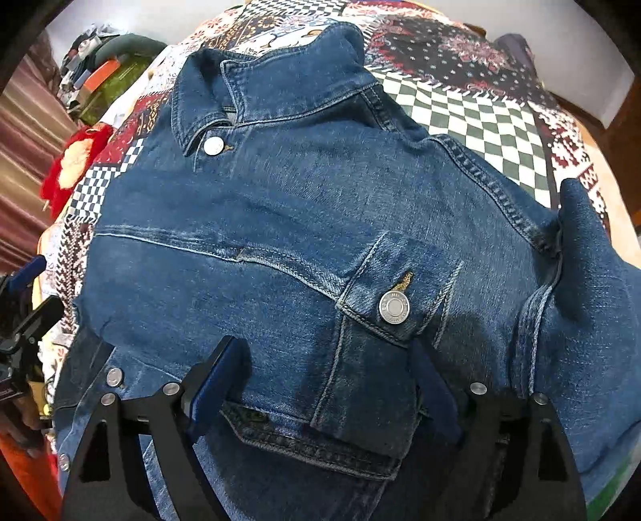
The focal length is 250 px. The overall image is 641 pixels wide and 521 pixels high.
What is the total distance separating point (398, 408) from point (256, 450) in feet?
0.23

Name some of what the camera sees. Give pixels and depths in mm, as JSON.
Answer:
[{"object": "silver button", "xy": [394, 307], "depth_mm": 106}]

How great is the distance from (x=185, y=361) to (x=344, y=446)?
10.2 centimetres

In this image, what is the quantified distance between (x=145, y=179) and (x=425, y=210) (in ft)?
0.85

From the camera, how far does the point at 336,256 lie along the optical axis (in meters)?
0.12

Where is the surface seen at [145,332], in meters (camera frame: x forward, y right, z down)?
(0.138, -0.127, 0.045)

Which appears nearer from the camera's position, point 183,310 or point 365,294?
point 365,294

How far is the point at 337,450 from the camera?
0.281ft

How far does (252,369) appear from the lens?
0.365 ft

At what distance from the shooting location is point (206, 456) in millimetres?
89

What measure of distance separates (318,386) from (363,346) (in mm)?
27

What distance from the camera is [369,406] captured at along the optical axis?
94 mm

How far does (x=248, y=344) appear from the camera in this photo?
12.0 cm

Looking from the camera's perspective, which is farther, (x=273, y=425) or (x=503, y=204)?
(x=503, y=204)

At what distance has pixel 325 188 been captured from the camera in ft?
0.47

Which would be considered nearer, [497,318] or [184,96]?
[497,318]

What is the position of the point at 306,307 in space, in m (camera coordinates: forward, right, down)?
(0.120, -0.008, 0.019)

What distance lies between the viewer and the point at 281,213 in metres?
0.14
